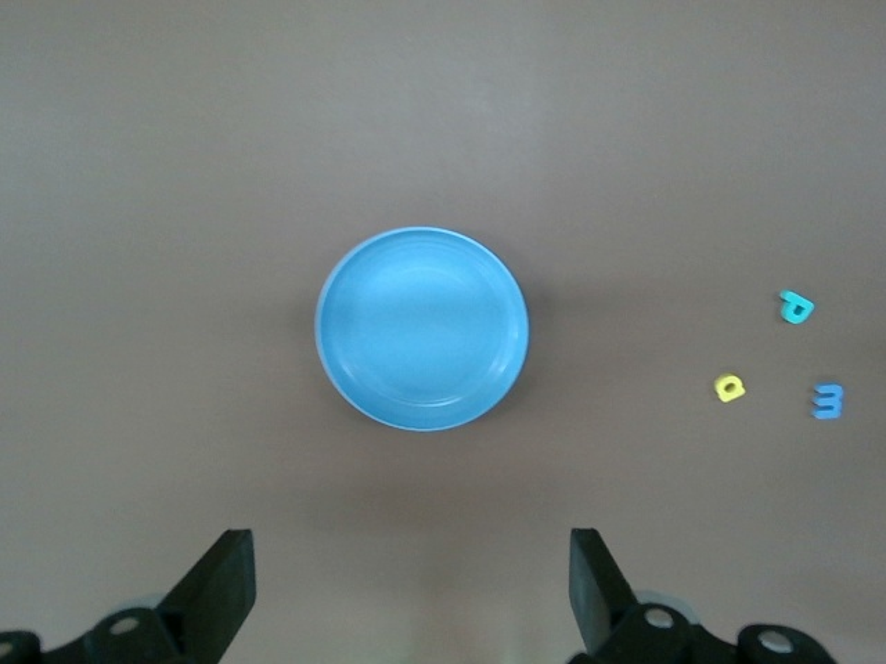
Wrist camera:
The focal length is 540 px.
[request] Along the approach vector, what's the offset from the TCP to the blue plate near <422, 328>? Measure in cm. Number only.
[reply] 35.9
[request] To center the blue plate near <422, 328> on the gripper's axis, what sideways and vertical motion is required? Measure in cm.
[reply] left by 1.4, up by 4.0
